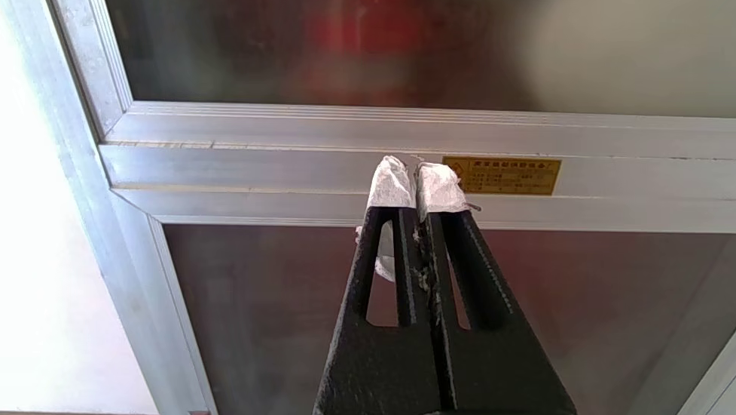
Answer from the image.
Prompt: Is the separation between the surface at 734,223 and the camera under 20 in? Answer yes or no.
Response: yes

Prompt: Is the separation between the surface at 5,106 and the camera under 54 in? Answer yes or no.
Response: yes

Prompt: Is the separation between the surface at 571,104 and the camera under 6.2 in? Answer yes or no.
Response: no

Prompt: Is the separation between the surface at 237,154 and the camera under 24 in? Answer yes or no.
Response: yes

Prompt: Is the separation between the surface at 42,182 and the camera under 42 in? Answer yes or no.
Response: yes

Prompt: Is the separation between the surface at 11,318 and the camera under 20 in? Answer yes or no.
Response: no

